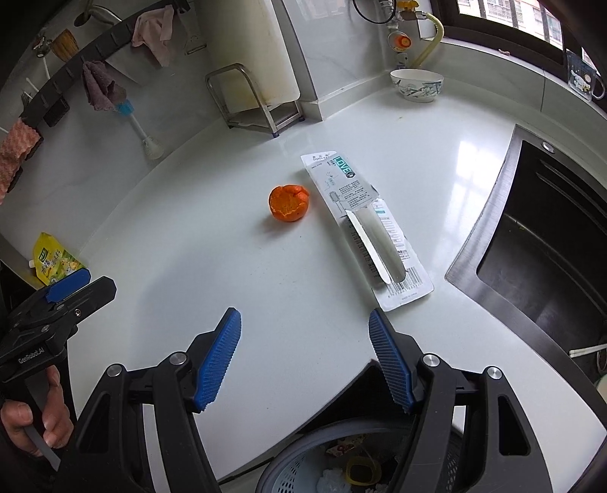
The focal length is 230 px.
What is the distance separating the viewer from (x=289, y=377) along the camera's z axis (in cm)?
17.5

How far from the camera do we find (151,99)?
34.8 cm

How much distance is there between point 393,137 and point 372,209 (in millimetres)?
188

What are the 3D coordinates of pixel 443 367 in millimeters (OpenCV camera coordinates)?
(50, 39, 67)

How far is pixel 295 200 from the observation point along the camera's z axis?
246 mm

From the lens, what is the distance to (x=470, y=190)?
0.222 meters

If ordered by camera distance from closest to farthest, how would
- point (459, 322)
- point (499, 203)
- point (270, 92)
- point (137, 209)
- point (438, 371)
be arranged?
point (438, 371) < point (459, 322) < point (499, 203) < point (270, 92) < point (137, 209)

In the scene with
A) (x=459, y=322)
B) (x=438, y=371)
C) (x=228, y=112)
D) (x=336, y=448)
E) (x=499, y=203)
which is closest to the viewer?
(x=438, y=371)

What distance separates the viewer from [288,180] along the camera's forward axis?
0.313 meters

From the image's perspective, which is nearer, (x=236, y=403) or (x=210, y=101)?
(x=236, y=403)

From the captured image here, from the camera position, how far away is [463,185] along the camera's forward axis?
0.228 meters

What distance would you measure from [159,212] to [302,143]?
301 millimetres

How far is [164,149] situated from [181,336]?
464mm

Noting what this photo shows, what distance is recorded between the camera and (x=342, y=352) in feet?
0.577

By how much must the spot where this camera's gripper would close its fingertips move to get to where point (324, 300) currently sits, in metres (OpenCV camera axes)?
(0.017, 0.000, 0.076)

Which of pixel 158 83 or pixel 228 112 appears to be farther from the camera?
pixel 228 112

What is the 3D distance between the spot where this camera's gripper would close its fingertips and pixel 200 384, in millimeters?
74

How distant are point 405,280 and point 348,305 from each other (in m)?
0.053

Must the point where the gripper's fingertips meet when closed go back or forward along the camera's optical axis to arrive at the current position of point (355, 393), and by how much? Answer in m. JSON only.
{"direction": "forward", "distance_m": 0.027}

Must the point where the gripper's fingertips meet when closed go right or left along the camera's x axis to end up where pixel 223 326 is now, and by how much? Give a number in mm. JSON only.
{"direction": "left", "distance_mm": 38}

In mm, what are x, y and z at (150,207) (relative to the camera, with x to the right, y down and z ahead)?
(-336, -111, 418)

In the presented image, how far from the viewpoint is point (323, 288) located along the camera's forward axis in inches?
8.35

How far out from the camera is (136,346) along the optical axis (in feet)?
0.766

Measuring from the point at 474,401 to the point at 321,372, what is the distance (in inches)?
5.13

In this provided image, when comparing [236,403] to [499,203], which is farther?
[499,203]

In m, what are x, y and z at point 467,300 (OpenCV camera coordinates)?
(0.141, 0.037, 0.164)

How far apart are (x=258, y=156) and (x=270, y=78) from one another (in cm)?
14.3
